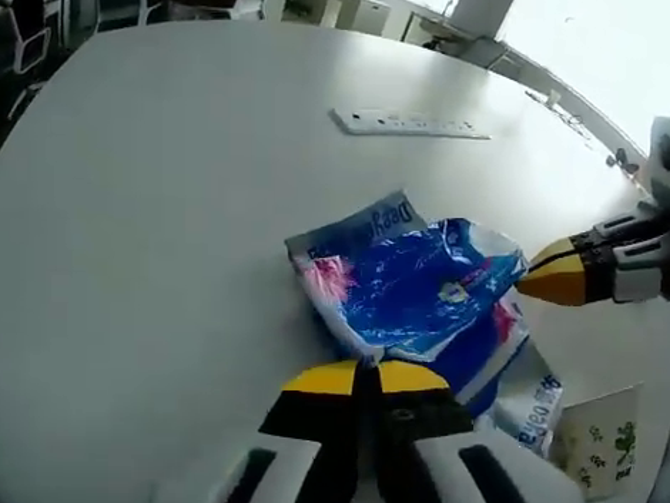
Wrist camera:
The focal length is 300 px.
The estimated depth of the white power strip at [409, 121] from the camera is 15.1 inches.
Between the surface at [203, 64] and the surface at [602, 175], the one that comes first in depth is the surface at [203, 64].
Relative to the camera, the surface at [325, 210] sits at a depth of 9.4 inches.
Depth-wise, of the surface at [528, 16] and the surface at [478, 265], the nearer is the surface at [478, 265].
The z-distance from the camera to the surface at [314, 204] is 9.4 inches.
